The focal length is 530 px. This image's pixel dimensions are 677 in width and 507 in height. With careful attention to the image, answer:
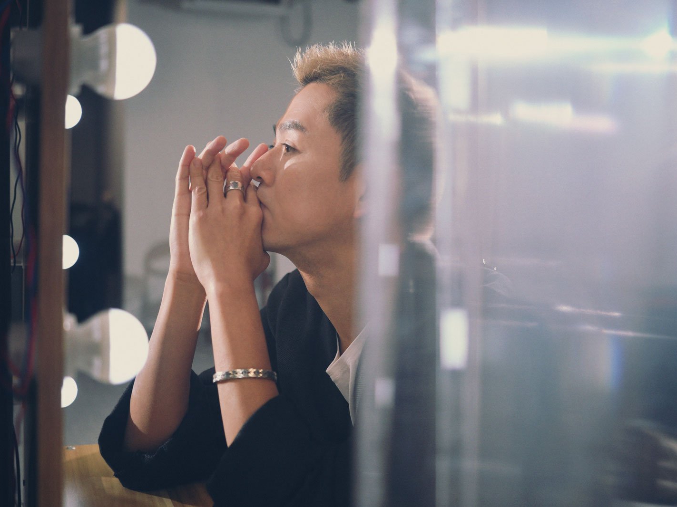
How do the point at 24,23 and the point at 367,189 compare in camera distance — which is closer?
the point at 367,189

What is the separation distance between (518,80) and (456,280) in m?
0.20

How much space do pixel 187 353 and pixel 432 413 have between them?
19.3 inches

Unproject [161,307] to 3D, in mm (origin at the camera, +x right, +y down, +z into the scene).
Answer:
(-300, 91, 897)

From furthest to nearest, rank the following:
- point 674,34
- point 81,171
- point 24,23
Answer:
1. point 81,171
2. point 24,23
3. point 674,34

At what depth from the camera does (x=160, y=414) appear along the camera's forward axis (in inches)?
33.8

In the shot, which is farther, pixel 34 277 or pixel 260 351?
pixel 260 351

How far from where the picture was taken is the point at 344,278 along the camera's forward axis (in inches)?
39.2

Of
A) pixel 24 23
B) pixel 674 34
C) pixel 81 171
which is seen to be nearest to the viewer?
pixel 674 34

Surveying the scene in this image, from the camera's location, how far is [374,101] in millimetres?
592

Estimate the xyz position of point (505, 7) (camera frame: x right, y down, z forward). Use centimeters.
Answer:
(16, -24, 52)

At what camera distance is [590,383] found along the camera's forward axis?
0.51 meters

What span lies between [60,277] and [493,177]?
18.2 inches

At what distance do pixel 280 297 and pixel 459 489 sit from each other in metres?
0.57

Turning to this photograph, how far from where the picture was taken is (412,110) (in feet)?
1.82

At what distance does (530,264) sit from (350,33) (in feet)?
1.85

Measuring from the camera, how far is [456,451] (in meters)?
0.53

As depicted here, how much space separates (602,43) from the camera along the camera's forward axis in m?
0.49

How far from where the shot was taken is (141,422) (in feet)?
2.81

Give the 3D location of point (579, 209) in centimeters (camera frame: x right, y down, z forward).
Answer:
(22, -4, 51)

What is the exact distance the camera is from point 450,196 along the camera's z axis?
1.73ft

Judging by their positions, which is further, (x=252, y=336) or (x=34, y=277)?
(x=252, y=336)

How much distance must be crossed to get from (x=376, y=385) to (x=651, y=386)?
0.26 metres
